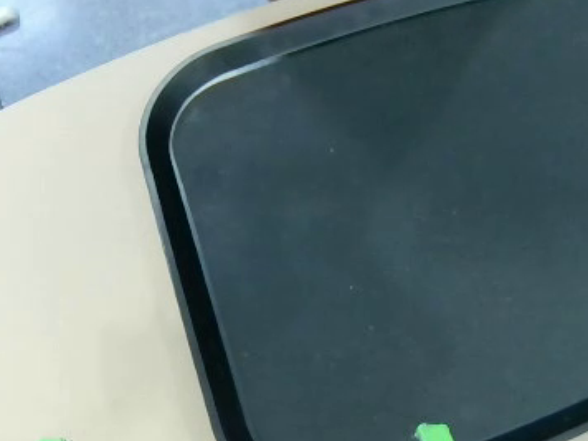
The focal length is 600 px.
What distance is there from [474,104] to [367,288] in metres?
0.12

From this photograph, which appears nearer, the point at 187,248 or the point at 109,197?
the point at 187,248

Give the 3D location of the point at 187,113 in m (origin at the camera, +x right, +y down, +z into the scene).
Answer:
(-0.061, -0.063, 0.339)

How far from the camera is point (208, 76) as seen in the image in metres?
0.34

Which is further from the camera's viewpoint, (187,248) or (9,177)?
(9,177)

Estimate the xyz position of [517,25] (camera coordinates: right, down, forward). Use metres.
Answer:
(0.139, -0.122, 0.341)

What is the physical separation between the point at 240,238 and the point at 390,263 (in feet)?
0.25

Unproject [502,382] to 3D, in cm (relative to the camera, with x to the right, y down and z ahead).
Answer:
(10.0, 7.5, 26.6)

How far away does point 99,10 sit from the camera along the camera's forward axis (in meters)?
1.57

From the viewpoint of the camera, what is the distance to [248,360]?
0.927ft

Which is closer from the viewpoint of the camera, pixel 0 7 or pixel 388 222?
pixel 388 222

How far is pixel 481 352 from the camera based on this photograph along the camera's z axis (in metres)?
0.27

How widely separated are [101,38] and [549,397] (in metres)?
1.54

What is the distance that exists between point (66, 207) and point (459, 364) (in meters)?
0.23

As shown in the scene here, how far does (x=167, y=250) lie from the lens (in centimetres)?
29.6

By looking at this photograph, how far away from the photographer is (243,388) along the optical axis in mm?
277

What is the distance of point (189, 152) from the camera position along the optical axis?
33.0 centimetres

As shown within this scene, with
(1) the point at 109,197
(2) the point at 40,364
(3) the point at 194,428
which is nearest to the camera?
(3) the point at 194,428

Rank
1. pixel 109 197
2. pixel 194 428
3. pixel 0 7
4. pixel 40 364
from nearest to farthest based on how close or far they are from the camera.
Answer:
pixel 194 428, pixel 40 364, pixel 109 197, pixel 0 7

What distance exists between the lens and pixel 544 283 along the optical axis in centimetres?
28.1

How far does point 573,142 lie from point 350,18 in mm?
148

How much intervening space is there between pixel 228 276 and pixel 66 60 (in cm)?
143.3

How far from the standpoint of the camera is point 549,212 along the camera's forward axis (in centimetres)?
29.5
